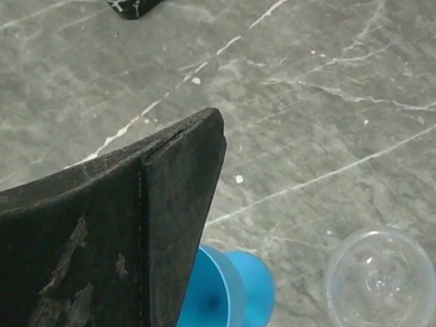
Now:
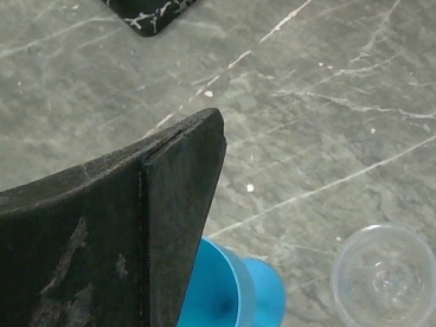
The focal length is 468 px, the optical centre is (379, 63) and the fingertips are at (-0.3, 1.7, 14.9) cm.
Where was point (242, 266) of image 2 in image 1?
[229, 262]
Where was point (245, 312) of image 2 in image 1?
[236, 311]
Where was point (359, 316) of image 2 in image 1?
[351, 315]
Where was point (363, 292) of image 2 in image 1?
[354, 289]
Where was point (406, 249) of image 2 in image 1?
[400, 247]
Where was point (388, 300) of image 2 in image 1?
[380, 299]
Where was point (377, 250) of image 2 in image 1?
[370, 249]
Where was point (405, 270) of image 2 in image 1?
[397, 267]
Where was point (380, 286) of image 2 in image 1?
[373, 285]
